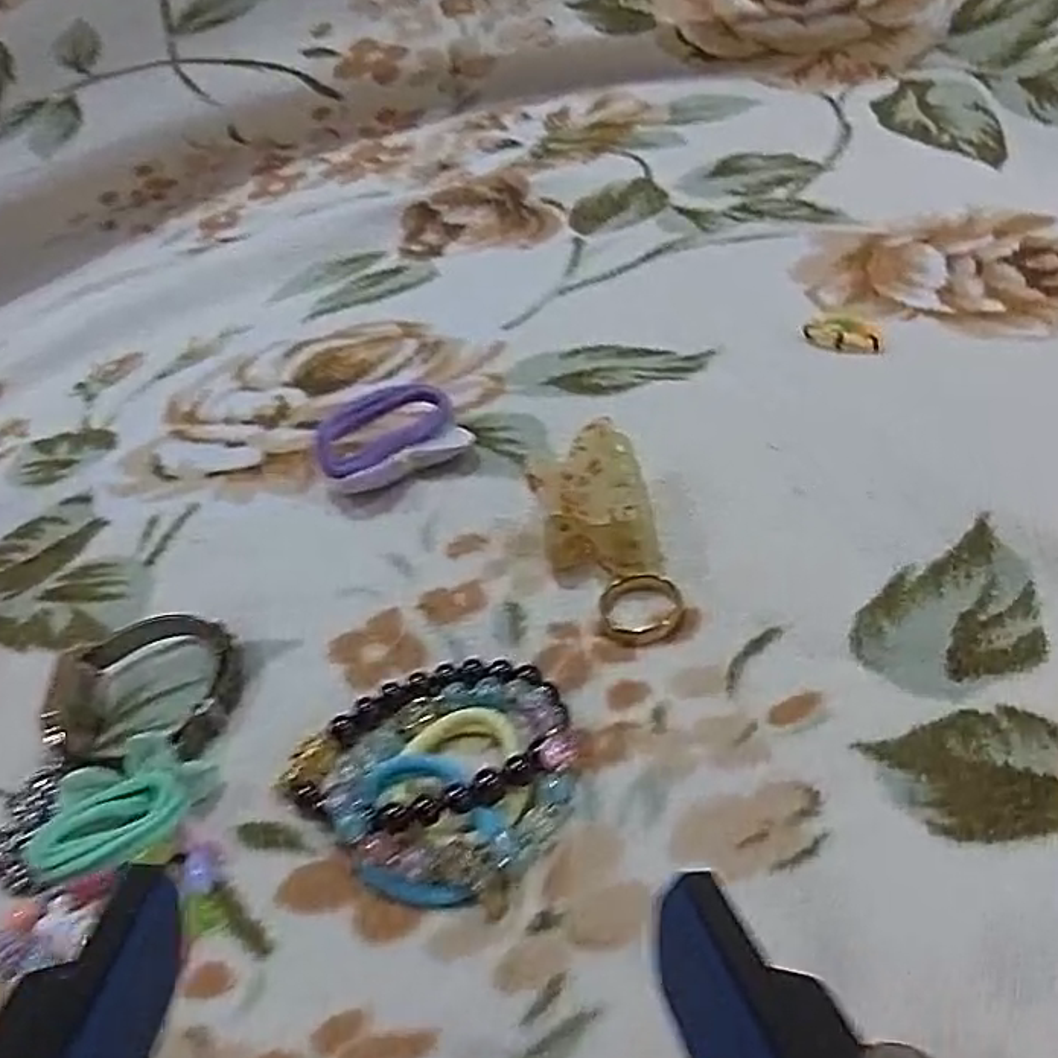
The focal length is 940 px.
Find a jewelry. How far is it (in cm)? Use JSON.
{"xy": [414, 443], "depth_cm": 31.0}
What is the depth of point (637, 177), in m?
0.44
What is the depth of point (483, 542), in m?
0.28
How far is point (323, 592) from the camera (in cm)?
29.0
